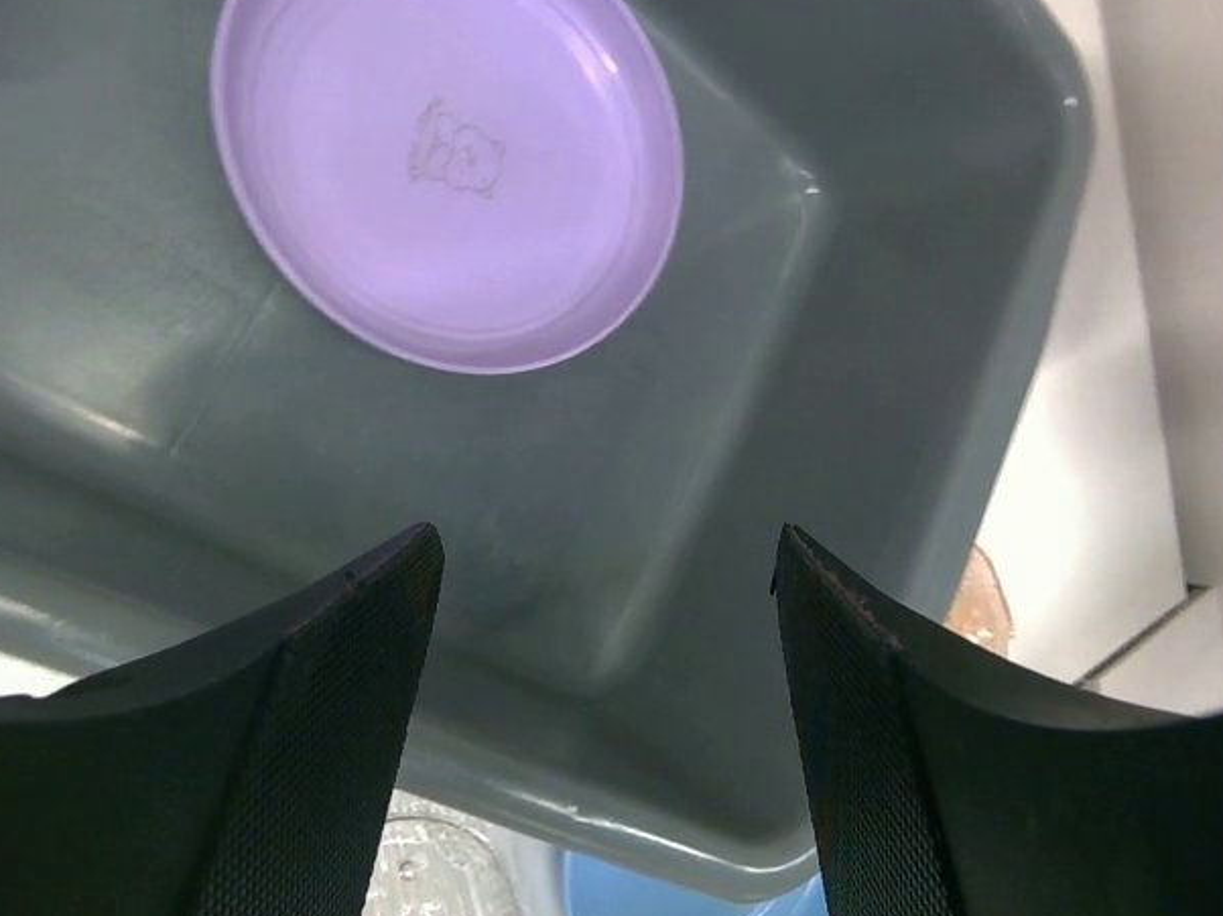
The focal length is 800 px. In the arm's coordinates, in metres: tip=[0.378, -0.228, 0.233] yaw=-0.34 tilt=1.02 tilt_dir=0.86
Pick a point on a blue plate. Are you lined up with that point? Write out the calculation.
Blue plate: at (610, 896)
Going straight down, the gripper lands at: (363, 503)
Gap right in the image ~ 0.125 m
Gap up in the image ~ -0.197 m
Image right, in the arm's axes = (cos(yaw), sin(yaw)) = (cos(-0.34), sin(-0.34)) = (0.943, -0.333)
Image up, in the arm's axes = (-sin(yaw), cos(yaw)) = (0.333, 0.943)
Move = gap right * image right + gap up * image up = 0.125 * (0.943, -0.333) + (-0.197) * (0.333, 0.943) = (0.052, -0.227) m
New position = tip + move = (0.378, -0.228) + (0.052, -0.227) = (0.430, -0.455) m
Distance to move = sqrt(0.052**2 + (-0.227)**2) = 0.233 m
Lined up (within 0.02 m)? 0.233 >= 0.02, so no
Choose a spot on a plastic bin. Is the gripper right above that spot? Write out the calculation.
Plastic bin: at (196, 445)
Going straight down, the gripper lands at: (363, 503)
Gap right in the image ~ -0.063 m
Gap up in the image ~ 0.022 m
Image right, in the arm's axes = (cos(yaw), sin(yaw)) = (cos(-0.34), sin(-0.34)) = (0.943, -0.333)
Image up, in the arm's axes = (-sin(yaw), cos(yaw)) = (0.333, 0.943)
Move = gap right * image right + gap up * image up = -0.063 * (0.943, -0.333) + 0.022 * (0.333, 0.943) = (-0.052, 0.042) m
New position = tip + move = (0.378, -0.228) + (-0.052, 0.042) = (0.326, -0.186) m
Distance to move = sqrt((-0.052)**2 + 0.042**2) = 0.067 m
Lined up (within 0.02 m)? 0.067 >= 0.02, so no
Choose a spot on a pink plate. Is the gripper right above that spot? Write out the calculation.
Pink plate: at (447, 135)
Going straight down, the gripper lands at: (363, 503)
Gap right in the image ~ 0.023 m
Gap up in the image ~ 0.150 m
Image right, in the arm's axes = (cos(yaw), sin(yaw)) = (cos(-0.34), sin(-0.34)) = (0.943, -0.333)
Image up, in the arm's axes = (-sin(yaw), cos(yaw)) = (0.333, 0.943)
Move = gap right * image right + gap up * image up = 0.023 * (0.943, -0.333) + 0.150 * (0.333, 0.943) = (0.072, 0.134) m
New position = tip + move = (0.378, -0.228) + (0.072, 0.134) = (0.450, -0.094) m
Distance to move = sqrt(0.072**2 + 0.134**2) = 0.152 m
Lined up (within 0.02 m)? 0.152 >= 0.02, so no
